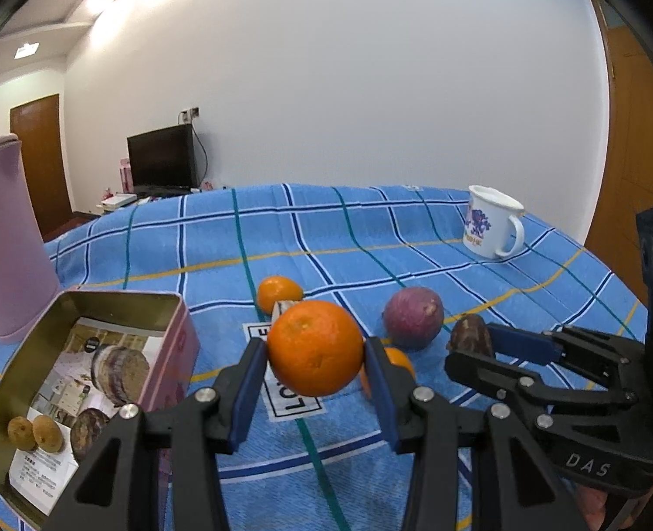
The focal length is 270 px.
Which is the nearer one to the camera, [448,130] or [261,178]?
[448,130]

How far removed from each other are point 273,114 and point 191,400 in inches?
60.41

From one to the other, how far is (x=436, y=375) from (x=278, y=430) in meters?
0.12

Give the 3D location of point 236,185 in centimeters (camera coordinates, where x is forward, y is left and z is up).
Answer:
(157.2, 56.7, 51.6)

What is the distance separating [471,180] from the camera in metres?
1.14

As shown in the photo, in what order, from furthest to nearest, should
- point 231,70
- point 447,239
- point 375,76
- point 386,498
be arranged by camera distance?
point 231,70
point 375,76
point 447,239
point 386,498

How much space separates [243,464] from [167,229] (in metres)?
0.29

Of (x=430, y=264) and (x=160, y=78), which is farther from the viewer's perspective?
(x=160, y=78)

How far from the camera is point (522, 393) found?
79 millimetres

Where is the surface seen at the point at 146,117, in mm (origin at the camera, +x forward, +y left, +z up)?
(1519, 1407, 1201)

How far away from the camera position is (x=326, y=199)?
0.39 m

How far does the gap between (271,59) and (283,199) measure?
132.5cm

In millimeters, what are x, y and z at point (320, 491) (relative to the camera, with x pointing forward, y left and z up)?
(106, 2, -121)

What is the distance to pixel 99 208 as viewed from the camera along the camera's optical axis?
5.336 ft

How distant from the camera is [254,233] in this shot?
0.34 meters

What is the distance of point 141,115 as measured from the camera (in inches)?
59.89

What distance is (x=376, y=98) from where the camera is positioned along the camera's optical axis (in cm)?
110.9

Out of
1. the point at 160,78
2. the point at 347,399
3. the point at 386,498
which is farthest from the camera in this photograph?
the point at 160,78

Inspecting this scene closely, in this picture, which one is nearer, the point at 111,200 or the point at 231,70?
the point at 231,70

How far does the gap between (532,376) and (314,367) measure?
0.325 ft

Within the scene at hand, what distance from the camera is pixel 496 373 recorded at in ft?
0.33

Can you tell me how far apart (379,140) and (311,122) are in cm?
36.8

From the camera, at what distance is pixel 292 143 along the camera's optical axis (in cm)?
134.9
